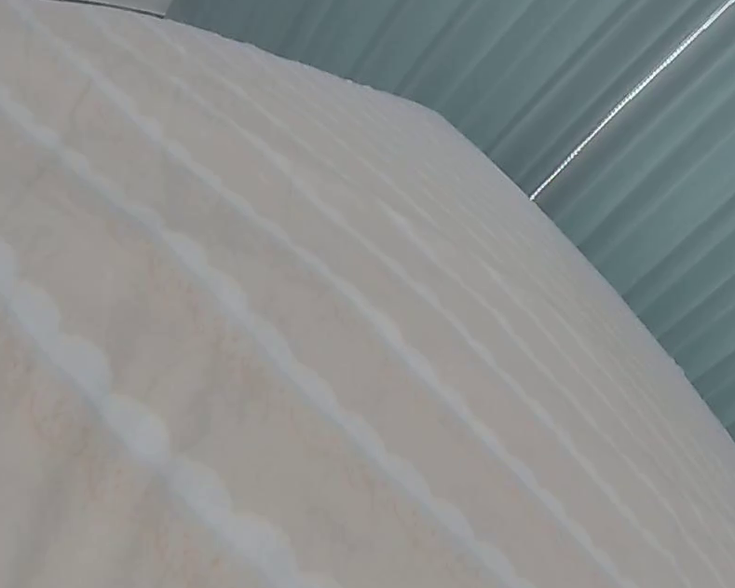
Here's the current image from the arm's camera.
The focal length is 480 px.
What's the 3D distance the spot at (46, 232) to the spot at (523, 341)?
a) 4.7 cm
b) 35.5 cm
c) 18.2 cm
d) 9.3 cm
b
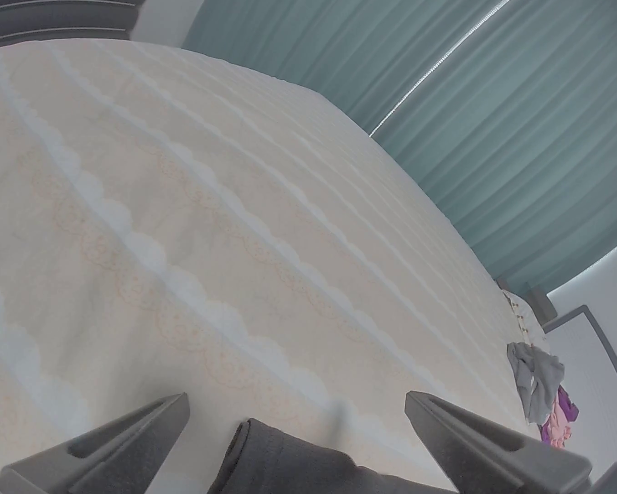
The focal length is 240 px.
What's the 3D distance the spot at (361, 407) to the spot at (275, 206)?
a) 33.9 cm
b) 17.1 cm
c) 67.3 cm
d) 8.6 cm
b
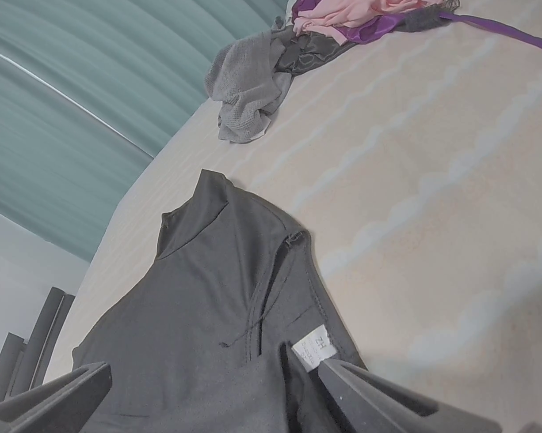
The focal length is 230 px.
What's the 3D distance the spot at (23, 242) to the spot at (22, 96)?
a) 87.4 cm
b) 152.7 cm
b
